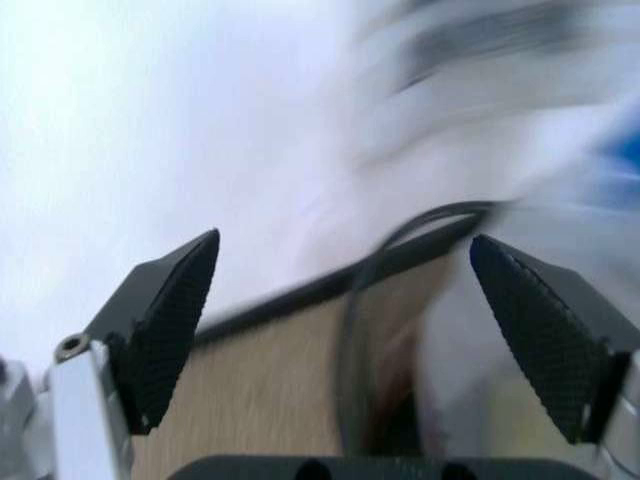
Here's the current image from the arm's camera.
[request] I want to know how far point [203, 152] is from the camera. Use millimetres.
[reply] The depth is 374 mm.
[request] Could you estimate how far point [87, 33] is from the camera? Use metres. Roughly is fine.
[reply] The depth is 0.28 m.
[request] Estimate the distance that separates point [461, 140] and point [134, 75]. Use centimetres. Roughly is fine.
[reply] Somewhere around 42 cm.
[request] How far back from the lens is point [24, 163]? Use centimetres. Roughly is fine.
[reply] The camera is 32 cm from point [24, 163].
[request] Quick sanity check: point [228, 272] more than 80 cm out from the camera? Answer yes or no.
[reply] No.
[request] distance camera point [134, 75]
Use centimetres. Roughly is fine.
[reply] That's 31 cm.
